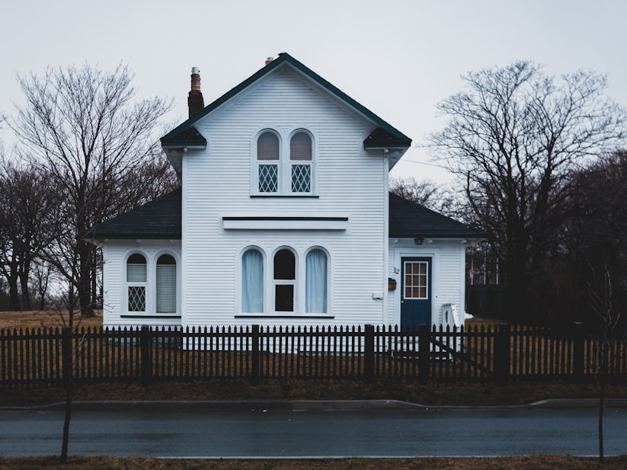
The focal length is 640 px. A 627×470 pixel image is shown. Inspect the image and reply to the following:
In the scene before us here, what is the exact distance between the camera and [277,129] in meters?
18.3

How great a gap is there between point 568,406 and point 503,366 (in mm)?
1639

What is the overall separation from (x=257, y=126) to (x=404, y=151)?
14.1 feet

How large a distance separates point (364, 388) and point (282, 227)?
5.69 metres

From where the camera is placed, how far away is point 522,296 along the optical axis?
3513 cm

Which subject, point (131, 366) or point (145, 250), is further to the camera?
point (145, 250)

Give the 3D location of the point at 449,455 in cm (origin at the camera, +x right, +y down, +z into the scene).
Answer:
(199, 324, 950)

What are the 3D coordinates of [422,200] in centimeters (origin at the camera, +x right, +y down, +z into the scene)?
(1279, -406, 7550)

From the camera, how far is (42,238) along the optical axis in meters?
44.8

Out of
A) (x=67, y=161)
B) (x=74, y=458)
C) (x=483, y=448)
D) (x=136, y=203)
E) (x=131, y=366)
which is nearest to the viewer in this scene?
(x=74, y=458)

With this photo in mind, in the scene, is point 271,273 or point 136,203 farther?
point 136,203

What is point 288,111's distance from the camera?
60.2ft

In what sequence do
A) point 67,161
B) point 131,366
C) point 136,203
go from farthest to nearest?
point 136,203, point 67,161, point 131,366

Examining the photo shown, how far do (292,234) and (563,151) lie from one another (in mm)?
22114

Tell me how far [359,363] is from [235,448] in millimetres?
5665

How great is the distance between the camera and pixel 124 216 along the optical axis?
66.4 feet

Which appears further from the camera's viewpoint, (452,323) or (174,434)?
(452,323)

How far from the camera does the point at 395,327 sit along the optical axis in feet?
49.1

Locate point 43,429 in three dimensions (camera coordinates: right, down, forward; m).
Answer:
(-4.84, 3.48, 11.23)

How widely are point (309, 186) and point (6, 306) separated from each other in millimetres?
51612

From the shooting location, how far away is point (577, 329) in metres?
15.4

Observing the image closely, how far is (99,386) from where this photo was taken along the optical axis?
1414 cm

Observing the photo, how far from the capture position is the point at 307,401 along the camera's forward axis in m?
13.6
